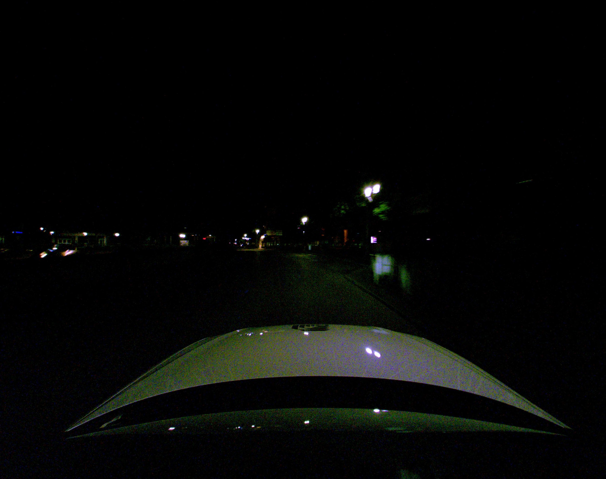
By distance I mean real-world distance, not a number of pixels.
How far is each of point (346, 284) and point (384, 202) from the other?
12602 mm

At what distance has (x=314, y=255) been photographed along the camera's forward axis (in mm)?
22637

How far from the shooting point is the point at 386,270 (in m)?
9.25

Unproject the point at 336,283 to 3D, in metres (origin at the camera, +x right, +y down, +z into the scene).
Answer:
(1.04, 1.58, 8.03)

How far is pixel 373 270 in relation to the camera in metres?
9.14

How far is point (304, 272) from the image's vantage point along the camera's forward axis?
1097 centimetres

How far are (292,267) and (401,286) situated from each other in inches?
291

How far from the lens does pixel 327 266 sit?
1347 centimetres

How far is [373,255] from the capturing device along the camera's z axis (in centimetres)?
928

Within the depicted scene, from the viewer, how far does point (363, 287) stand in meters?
6.97

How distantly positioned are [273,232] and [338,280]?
45.0 m

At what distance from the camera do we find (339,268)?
11960 mm

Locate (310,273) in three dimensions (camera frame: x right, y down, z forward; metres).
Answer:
(0.15, 1.63, 10.47)

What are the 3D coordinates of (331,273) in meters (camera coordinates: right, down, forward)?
(1.09, 1.60, 10.37)

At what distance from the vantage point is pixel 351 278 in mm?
8506
